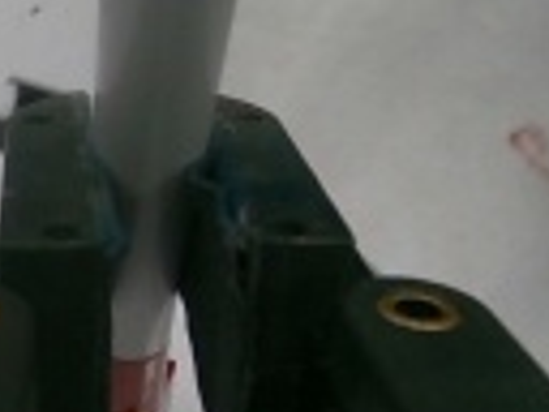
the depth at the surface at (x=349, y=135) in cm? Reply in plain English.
Roughly 20.4 cm.
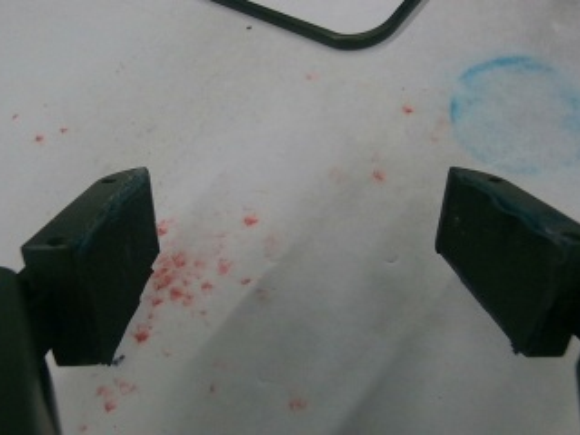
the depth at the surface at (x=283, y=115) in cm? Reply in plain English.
Roughly 15.1 cm.
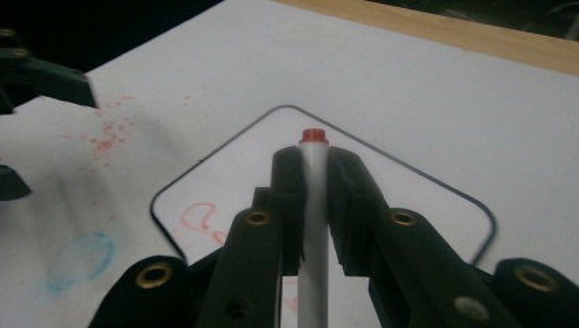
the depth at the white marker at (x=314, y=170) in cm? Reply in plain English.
Roughly 9.8 cm.
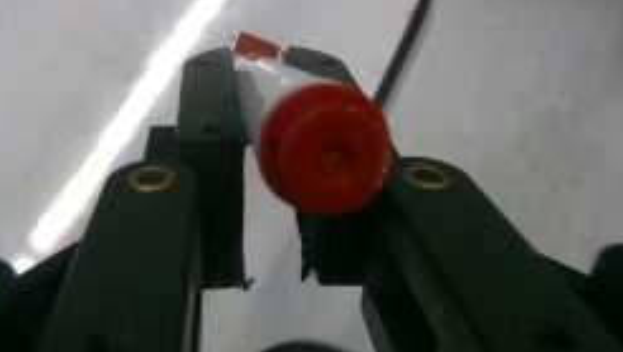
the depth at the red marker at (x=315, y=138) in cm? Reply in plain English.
Roughly 6.9 cm.
